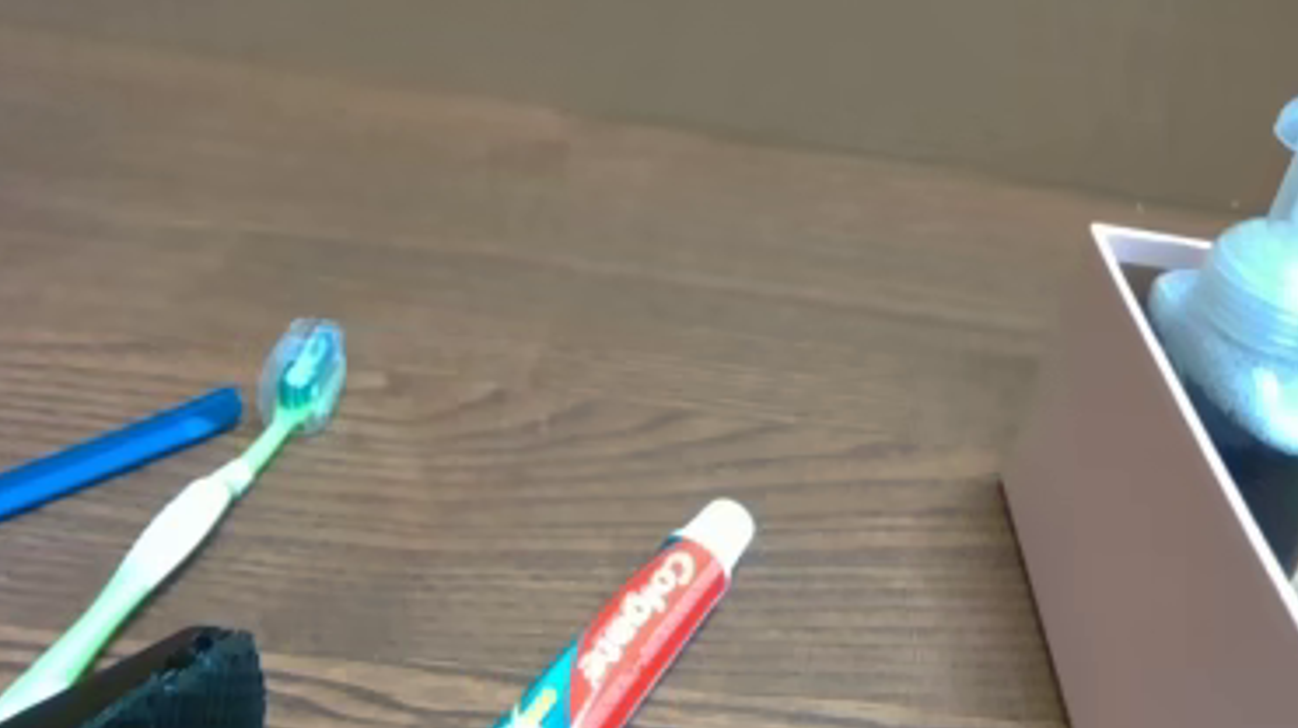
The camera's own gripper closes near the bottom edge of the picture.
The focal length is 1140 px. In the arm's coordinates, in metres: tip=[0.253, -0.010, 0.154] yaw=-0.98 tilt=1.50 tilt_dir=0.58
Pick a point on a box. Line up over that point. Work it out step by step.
Box: at (1163, 607)
Where the gripper would land: below the image
Error right in the image ≈ 0.104 m
Error up in the image ≈ 0.123 m
Image right, in the arm's axes = (cos(yaw), sin(yaw)) = (cos(-0.98), sin(-0.98)) = (0.557, -0.830)
Image up, in the arm's axes = (-sin(yaw), cos(yaw)) = (0.830, 0.557)
Move = error right * image right + error up * image up = 0.104 * (0.557, -0.830) + 0.123 * (0.830, 0.557) = (0.160, -0.018) m
New position = tip + move = (0.253, -0.010) + (0.160, -0.018) = (0.413, -0.028) m
Distance to move = sqrt(0.160^2 + (-0.018)^2) = 0.161 m
Lined up before the move (within 0.02 m)? 0.161 >= 0.02, so no
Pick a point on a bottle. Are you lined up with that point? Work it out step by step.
Bottle: at (1285, 344)
Where the gripper would land: below the image
Error right in the image ≈ 0.132 m
Error up in the image ≈ 0.172 m
Image right, in the arm's axes = (cos(yaw), sin(yaw)) = (cos(-0.98), sin(-0.98)) = (0.557, -0.830)
Image up, in the arm's axes = (-sin(yaw), cos(yaw)) = (0.830, 0.557)
Move = error right * image right + error up * image up = 0.132 * (0.557, -0.830) + 0.172 * (0.830, 0.557) = (0.216, -0.014) m
New position = tip + move = (0.253, -0.010) + (0.216, -0.014) = (0.469, -0.024) m
Distance to move = sqrt(0.216^2 + (-0.014)^2) = 0.216 m
Lined up (within 0.02 m)? 0.216 >= 0.02, so no
